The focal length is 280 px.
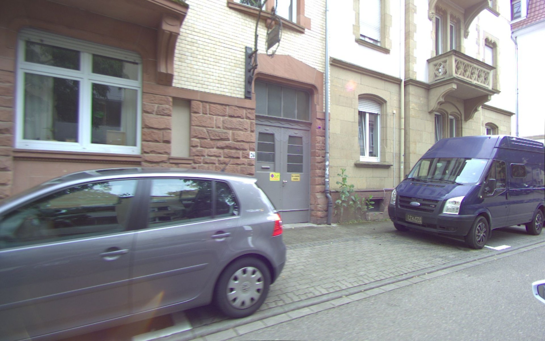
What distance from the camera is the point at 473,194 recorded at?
19.5 ft

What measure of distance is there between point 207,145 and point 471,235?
19.7 ft

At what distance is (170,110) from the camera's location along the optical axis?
5.94 m

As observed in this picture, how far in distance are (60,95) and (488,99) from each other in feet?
58.4

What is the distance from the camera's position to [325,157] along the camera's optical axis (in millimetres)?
7858

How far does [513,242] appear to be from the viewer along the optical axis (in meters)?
6.47

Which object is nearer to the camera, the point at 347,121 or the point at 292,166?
the point at 347,121

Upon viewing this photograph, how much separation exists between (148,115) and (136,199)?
359 cm

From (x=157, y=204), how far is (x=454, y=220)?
223 inches

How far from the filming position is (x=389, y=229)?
291 inches

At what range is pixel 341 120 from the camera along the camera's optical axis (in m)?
8.29

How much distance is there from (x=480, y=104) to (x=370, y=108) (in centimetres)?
709

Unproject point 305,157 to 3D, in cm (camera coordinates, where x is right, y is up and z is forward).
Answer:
(88, 42, 796)

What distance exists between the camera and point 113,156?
5285 millimetres

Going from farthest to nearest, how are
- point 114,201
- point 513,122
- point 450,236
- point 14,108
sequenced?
point 513,122
point 450,236
point 14,108
point 114,201

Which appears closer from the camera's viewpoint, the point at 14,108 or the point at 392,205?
the point at 14,108

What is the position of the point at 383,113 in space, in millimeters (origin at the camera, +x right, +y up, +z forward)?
(3616, 1896, 9327)

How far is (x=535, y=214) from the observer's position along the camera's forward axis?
7.86 metres

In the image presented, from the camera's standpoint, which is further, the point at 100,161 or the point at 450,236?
the point at 450,236

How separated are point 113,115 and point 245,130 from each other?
20.3 feet

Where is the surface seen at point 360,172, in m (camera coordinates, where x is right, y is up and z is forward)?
(2.69, -0.01, 8.69)

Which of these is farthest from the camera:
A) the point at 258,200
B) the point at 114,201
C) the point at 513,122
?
the point at 513,122

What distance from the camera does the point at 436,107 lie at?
10.7 metres
